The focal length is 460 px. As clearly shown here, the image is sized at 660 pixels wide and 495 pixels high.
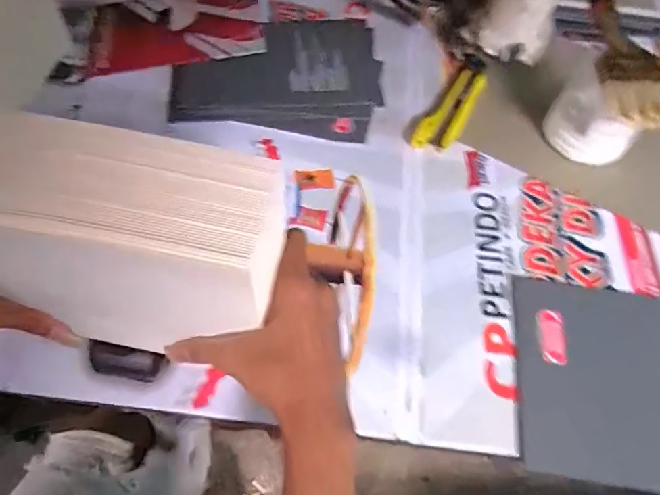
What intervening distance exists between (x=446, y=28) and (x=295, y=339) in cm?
45.8

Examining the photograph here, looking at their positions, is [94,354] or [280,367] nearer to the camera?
[280,367]

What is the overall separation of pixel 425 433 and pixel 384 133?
311 mm

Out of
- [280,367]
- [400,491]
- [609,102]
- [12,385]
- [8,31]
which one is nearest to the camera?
[280,367]

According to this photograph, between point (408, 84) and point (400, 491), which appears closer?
point (408, 84)

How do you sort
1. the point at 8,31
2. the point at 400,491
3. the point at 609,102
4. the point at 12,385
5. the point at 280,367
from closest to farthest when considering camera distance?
1. the point at 280,367
2. the point at 12,385
3. the point at 609,102
4. the point at 8,31
5. the point at 400,491

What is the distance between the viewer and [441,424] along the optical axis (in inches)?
14.22

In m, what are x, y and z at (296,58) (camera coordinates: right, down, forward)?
(-0.039, -0.221, 0.543)

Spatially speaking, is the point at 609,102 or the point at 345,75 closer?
the point at 609,102

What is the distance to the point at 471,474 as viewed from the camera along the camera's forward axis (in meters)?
1.062

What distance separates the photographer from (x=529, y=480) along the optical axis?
1023 millimetres

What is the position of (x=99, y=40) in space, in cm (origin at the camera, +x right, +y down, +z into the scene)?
(-27.3, -24.5, 54.8)

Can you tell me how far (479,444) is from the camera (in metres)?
0.356

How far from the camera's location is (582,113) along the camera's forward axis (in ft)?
1.563

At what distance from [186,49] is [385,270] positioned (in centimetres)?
36.7

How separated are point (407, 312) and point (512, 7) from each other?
1.125ft

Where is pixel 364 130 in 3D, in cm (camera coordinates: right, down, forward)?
(3.8, -12.9, 51.1)

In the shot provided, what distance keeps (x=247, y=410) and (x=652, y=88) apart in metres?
0.446

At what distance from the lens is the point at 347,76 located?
1.749 feet

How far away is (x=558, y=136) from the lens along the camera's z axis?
502 mm

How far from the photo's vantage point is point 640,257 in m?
0.453

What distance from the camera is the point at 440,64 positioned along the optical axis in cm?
57.5

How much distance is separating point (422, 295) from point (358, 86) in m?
0.256
